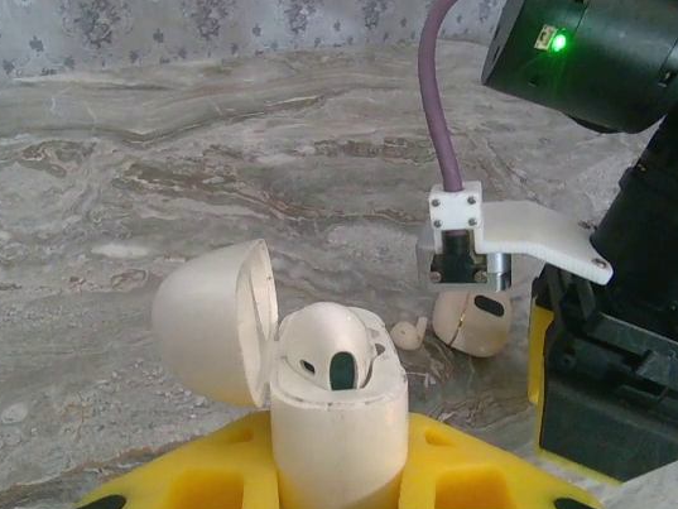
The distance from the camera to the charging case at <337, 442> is 6 cm.
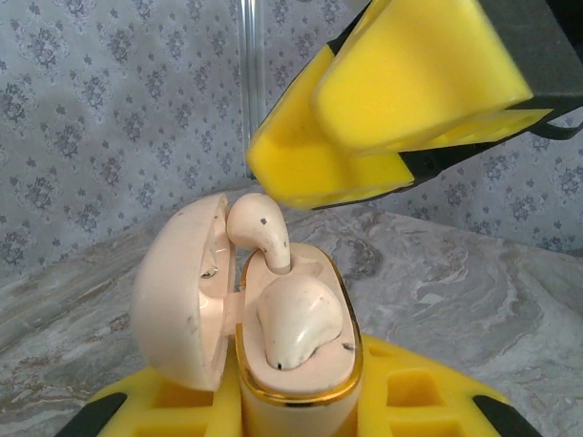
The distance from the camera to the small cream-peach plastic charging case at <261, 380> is 6 cm.
